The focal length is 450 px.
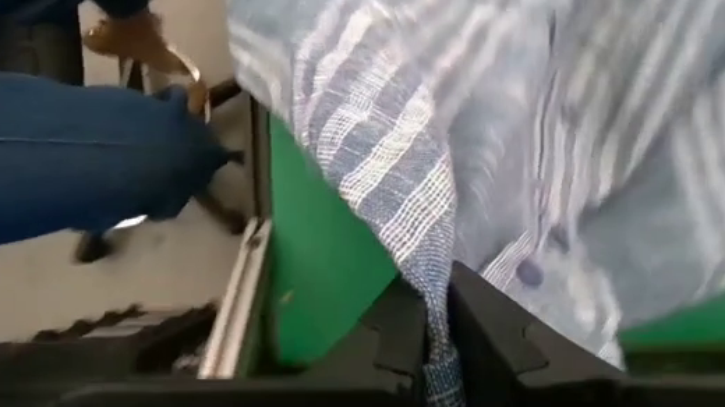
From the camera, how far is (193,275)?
1205mm

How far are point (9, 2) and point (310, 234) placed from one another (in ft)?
1.513

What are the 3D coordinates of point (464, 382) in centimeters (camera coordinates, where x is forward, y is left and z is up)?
(8.2, -1.9, -3.3)

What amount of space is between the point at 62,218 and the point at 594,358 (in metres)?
0.486

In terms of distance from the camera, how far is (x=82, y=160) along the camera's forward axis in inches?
16.64

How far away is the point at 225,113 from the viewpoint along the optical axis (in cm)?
120.7

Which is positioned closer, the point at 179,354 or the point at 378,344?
the point at 378,344

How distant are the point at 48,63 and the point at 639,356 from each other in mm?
691

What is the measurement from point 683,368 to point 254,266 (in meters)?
0.306

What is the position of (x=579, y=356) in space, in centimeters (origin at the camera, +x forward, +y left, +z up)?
(5.9, -2.9, -2.1)

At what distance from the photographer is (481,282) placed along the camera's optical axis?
0.281 ft

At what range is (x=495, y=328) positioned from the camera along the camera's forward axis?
0.068m

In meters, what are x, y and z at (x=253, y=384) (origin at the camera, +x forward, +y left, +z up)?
(0.036, 0.008, -0.014)

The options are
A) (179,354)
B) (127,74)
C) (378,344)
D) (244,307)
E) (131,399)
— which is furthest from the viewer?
(127,74)

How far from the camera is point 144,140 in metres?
0.455

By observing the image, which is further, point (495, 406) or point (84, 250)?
point (84, 250)

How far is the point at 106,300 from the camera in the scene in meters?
1.223

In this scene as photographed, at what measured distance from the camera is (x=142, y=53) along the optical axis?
102.4 cm

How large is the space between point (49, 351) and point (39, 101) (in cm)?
21.6

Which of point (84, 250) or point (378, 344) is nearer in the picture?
point (378, 344)

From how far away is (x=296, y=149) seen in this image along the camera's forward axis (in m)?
0.345

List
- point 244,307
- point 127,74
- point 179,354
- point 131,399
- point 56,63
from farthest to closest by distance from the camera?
point 127,74 → point 56,63 → point 179,354 → point 244,307 → point 131,399

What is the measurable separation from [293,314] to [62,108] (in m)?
0.288
